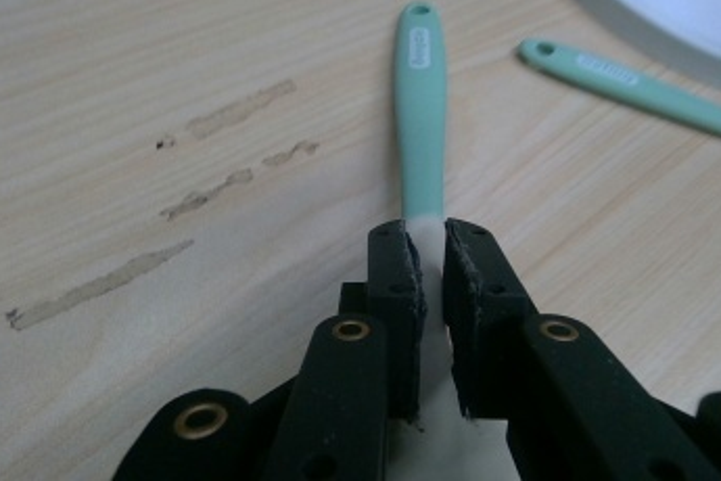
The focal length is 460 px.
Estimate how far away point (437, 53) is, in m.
0.162
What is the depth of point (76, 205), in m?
0.132
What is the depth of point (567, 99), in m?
0.172
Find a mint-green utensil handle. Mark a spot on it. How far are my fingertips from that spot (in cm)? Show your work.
Where the fingertips would meet: at (425, 260), depth ~ 11.4 cm
Mint-green utensil handle: at (419, 65), depth ~ 15.5 cm
Forward = object depth - fingertip depth = 15.5 - 11.4 = 4.1 cm
Right of the fingertips ~ 0.1 cm
Down from the fingertips ~ -6.4 cm
Total distance = sqrt(forward**2 + right**2 + down**2) = sqrt(4.1**2 + 0.1**2 + (-6.4)**2) = 7.6 cm
